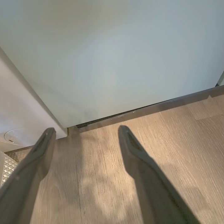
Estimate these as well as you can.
What's the depth of the spot at pixel (53, 29) in this frame? Answer: 20.2 centimeters
Depth check: is the spot at pixel (37, 101) in front of the spot at pixel (5, 35) from the camera's point of view? Return a boolean. Answer: False
Given the spot at pixel (145, 74) and the flat pale green cabinet door at pixel (106, 62), return the one closer to the camera. Answer: The flat pale green cabinet door at pixel (106, 62)
please estimate depth for the spot at pixel (96, 61) Answer: 26.6 centimeters
i need the depth for the spot at pixel (0, 112) Answer: 30.1 centimeters
Work out how far the spot at pixel (107, 67) is from the camera's viewpoint. Answer: 28.4 centimeters
